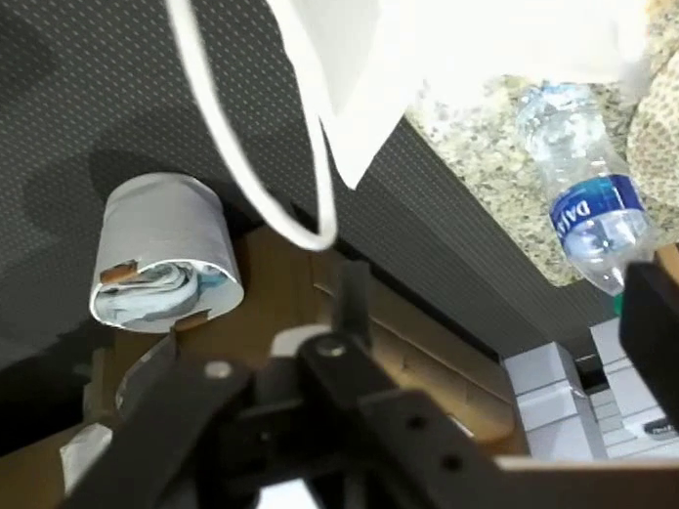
Operator: Is the point at x=505, y=375 or the point at x=576, y=219 the nearer one?
Robot: the point at x=576, y=219
Operator: does the point at x=93, y=148 sit further than 1 metre away from the lens
Reply YES or NO.
Robot: YES
Operator: For the point at x=414, y=239 and the point at x=546, y=96, which is farther from the camera?
Robot: the point at x=414, y=239
